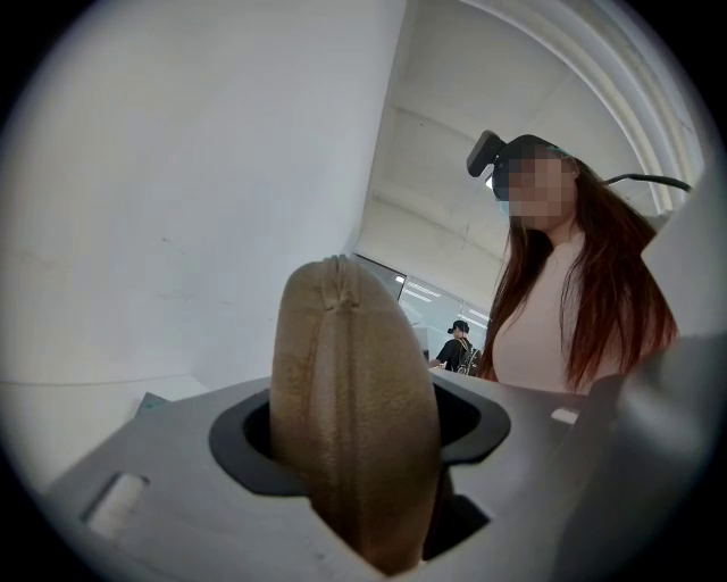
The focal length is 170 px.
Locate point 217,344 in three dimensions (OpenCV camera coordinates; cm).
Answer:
(-50.3, 19.9, 47.6)

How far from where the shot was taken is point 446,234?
9.112 ft

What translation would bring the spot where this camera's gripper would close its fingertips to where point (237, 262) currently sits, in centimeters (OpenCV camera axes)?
(-40.0, -13.6, 36.0)

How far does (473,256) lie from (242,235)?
3.50m

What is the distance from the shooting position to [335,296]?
81 mm

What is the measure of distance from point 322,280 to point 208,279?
1.596ft

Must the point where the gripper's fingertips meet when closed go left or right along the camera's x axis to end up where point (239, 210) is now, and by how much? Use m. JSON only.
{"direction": "left", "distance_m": 0.346}

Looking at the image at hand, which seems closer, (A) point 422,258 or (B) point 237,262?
(B) point 237,262

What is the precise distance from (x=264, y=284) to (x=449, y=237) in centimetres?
303.3

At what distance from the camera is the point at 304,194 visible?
27.65 inches

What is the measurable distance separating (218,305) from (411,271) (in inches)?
123.51

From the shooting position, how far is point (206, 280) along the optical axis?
0.36 meters

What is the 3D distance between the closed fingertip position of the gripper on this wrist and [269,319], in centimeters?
89.6

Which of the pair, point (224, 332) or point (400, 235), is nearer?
point (224, 332)

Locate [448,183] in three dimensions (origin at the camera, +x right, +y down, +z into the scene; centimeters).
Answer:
(118.0, -143.4, 198.9)

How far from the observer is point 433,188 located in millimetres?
2146

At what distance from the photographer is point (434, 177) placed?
6.554ft

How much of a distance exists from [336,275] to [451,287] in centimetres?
371.9

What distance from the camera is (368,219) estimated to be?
9.393ft

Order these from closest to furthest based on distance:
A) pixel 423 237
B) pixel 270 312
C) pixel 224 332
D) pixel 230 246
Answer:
pixel 230 246 → pixel 224 332 → pixel 270 312 → pixel 423 237

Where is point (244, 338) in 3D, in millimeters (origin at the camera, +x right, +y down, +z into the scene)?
(-513, 220, 650)

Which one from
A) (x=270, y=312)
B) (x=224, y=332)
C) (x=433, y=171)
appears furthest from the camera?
(x=433, y=171)

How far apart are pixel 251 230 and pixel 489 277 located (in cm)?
395.1

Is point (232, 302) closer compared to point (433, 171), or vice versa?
point (232, 302)

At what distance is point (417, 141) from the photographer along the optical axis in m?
1.64

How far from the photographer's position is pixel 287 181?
53.6 cm

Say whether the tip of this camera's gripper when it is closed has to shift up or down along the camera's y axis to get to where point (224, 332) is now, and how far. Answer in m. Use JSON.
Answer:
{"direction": "down", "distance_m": 0.104}
